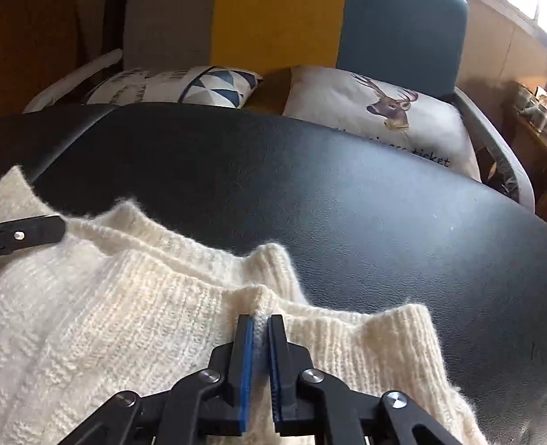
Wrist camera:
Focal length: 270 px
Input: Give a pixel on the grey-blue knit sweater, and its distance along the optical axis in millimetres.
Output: I don't see a grey-blue knit sweater.
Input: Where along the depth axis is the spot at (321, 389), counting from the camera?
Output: 67 millimeters, roughly.
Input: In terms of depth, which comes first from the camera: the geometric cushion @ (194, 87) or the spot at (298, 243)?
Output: I'd say the spot at (298, 243).
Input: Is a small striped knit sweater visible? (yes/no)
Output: no
